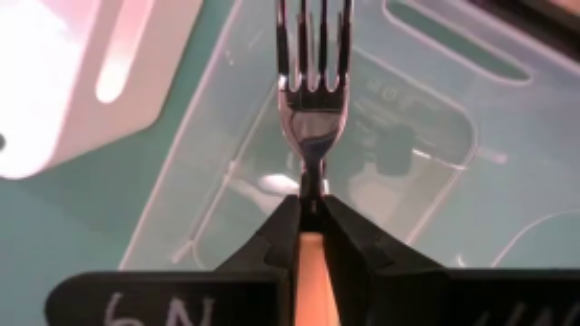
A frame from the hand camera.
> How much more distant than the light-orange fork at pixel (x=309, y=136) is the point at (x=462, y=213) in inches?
The gap is 3.0 inches.
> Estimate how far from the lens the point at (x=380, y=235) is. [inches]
The camera is 2.9 inches from the point at (x=380, y=235).
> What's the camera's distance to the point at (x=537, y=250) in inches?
The point at (x=537, y=250) sits about 7.0 inches away.
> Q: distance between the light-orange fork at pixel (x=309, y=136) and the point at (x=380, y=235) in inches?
1.7 inches
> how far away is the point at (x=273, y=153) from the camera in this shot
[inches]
The point at (x=273, y=153) sits about 7.5 inches away.
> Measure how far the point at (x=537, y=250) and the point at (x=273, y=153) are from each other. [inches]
~6.8 inches
